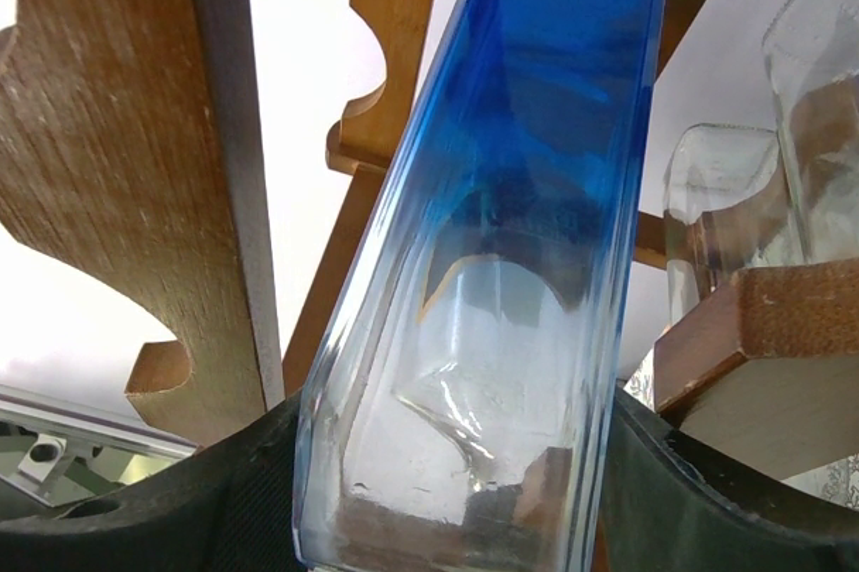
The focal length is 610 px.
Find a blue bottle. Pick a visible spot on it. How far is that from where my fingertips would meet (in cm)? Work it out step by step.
Where the fingertips would meet: pixel (463, 394), depth ≈ 14.9 cm
Blue bottle: pixel (458, 389), depth ≈ 11.7 cm
Ahead = object depth - fingertip depth = 11.7 - 14.9 = -3.2 cm
Right of the fingertips ≈ -0.1 cm
Down from the fingertips ≈ -0.5 cm
Straight-line distance = √(ahead² + right² + down²) = √((-3.2)² + (-0.1)² + (-0.5)²) = 3.2 cm
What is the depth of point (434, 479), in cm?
10.9
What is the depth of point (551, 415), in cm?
11.5
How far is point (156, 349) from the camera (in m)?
0.159
